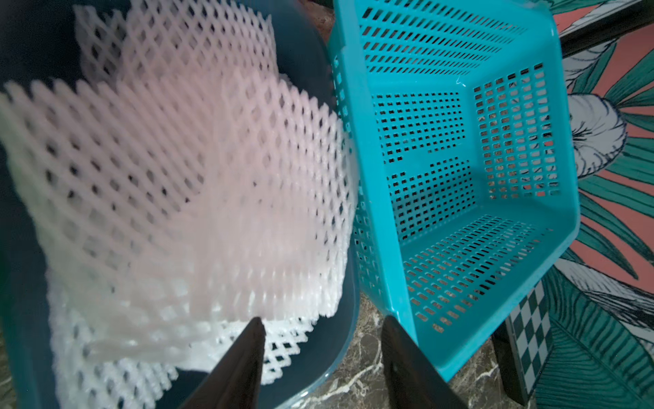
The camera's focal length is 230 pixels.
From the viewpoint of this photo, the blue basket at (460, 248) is 275 mm away.
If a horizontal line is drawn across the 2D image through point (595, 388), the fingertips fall above it.
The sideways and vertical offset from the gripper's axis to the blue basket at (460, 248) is 167 mm right and 86 mm down.
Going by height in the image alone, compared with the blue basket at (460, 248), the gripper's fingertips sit lower.
